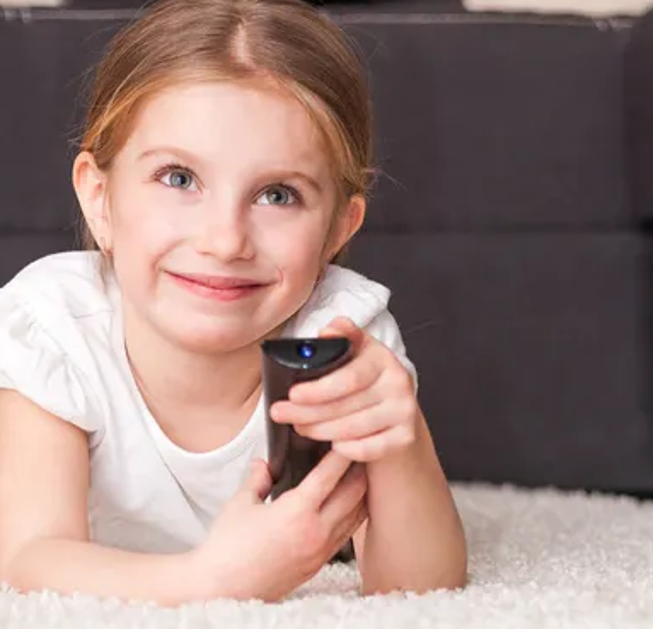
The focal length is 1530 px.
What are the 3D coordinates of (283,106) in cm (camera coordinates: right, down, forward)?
(-3, -15, 108)

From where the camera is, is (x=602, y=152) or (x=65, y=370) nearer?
(x=65, y=370)

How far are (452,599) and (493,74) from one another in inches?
31.0

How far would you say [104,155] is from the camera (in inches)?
45.8

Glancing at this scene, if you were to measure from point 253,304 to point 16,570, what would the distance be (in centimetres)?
24

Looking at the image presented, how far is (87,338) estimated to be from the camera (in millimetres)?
1179

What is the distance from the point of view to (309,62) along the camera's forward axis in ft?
3.67

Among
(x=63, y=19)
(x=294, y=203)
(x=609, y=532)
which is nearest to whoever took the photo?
(x=294, y=203)

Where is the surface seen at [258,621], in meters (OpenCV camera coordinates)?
(-0.04, 0.17, 0.84)

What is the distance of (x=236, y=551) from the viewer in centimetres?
92

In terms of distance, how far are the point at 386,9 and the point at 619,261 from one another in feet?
1.18

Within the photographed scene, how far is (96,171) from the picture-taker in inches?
46.5

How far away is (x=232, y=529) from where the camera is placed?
3.04 ft

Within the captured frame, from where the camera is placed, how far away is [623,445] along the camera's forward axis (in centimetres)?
161

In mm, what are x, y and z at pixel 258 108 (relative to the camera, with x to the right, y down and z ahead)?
(-47, -144, 1065)

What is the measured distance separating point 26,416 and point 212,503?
19 cm

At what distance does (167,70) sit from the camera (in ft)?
3.60

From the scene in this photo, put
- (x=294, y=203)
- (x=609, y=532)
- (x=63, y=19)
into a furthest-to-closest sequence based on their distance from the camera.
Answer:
(x=63, y=19) → (x=609, y=532) → (x=294, y=203)

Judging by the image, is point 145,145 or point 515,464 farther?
point 515,464

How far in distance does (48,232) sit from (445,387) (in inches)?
17.2

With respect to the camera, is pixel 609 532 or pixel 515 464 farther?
pixel 515 464

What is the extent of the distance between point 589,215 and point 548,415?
0.21 meters

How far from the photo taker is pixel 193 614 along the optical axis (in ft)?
2.80
